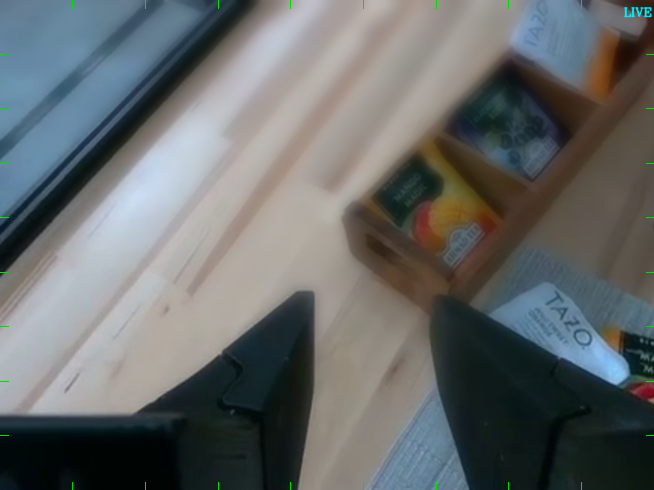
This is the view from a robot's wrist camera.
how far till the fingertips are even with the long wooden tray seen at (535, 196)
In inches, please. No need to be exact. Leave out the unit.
7
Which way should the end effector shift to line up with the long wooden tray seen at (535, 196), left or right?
right
